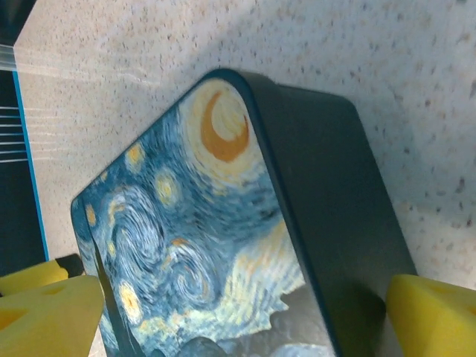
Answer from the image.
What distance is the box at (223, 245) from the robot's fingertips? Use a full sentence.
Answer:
From the fingertips, the distance to the box comes to 1.6 cm.
